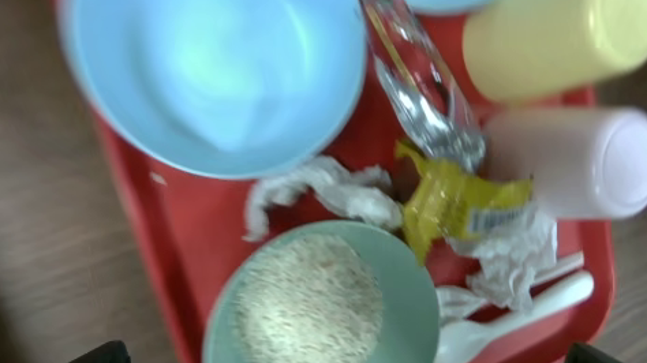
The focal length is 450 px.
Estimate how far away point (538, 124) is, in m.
0.250
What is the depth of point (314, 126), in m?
0.212
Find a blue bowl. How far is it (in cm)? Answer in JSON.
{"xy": [214, 44], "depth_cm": 22.1}
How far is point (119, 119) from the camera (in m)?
0.177
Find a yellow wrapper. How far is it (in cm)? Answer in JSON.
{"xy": [460, 205], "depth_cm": 23.9}
